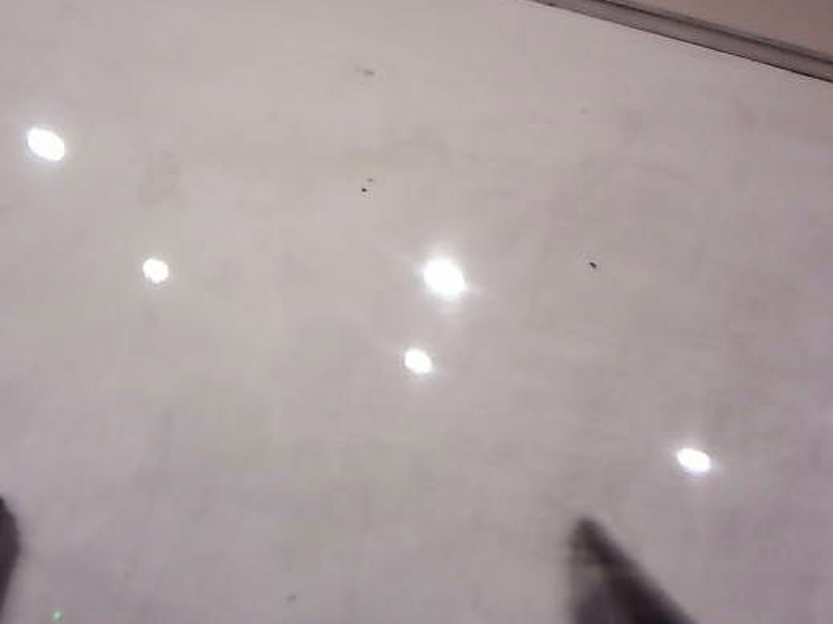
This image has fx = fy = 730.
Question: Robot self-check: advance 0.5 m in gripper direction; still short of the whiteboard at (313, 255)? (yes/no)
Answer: no

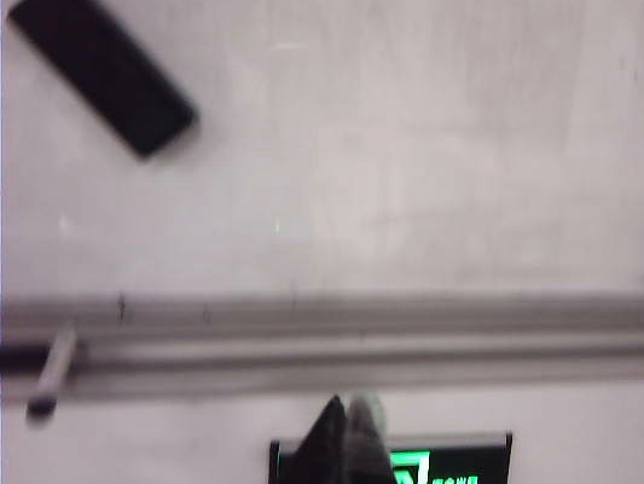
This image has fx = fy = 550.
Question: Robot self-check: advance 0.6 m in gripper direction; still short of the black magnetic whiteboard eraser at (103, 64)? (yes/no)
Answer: no

